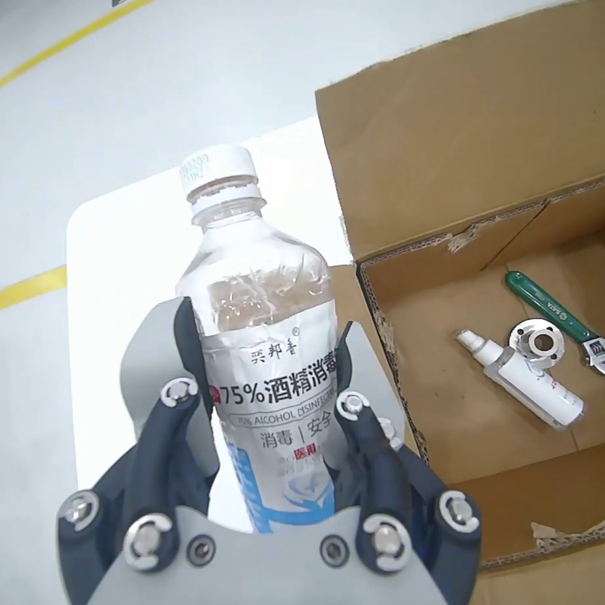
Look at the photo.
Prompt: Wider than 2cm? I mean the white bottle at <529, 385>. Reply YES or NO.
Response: YES.

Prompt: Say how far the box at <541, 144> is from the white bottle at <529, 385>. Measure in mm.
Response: It's about 229mm.

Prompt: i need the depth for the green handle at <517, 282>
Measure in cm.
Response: Maybe 35cm.

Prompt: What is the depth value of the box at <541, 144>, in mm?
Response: 195mm, roughly.

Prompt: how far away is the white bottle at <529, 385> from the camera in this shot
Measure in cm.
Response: Looks like 31cm.

